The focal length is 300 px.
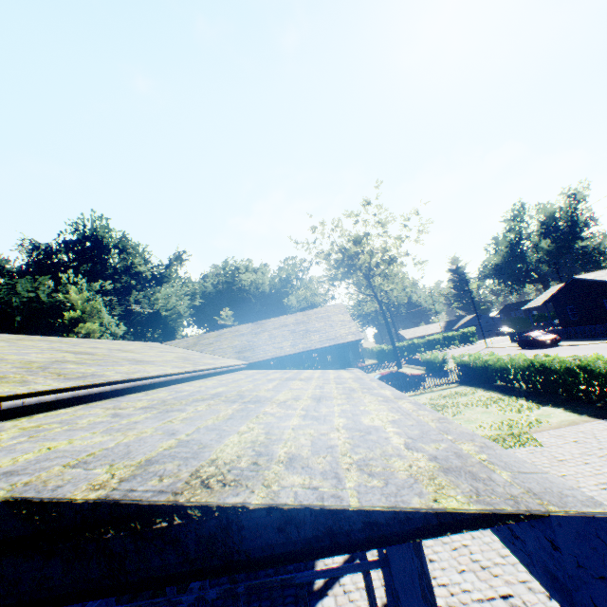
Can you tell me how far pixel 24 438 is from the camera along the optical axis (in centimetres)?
221

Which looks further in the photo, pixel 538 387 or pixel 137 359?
pixel 538 387

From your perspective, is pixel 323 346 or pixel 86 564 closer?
pixel 86 564

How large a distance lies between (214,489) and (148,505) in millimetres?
263

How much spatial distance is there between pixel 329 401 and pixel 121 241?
47536 mm

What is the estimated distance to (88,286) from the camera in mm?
36250

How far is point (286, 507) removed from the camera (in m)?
1.20

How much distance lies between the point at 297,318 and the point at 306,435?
13742 millimetres

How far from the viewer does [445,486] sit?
135 cm

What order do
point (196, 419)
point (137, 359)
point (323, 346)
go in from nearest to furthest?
point (196, 419), point (137, 359), point (323, 346)

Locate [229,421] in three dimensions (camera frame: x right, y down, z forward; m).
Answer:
(-0.66, 1.04, 2.68)

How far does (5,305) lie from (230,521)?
139 ft

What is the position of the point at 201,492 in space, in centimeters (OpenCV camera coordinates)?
(-44, 82, 132)

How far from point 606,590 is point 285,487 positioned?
121 centimetres

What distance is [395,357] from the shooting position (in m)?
42.2

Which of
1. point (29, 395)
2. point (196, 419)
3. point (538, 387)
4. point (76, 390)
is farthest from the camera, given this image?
point (538, 387)

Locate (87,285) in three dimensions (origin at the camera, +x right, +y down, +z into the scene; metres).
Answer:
(-25.66, -2.20, 36.09)

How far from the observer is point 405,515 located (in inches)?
45.9

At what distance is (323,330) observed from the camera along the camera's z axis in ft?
42.3

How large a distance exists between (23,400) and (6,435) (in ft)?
2.75

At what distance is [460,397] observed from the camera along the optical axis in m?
18.1

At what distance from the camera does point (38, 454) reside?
1845 millimetres

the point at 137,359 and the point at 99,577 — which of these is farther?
the point at 137,359
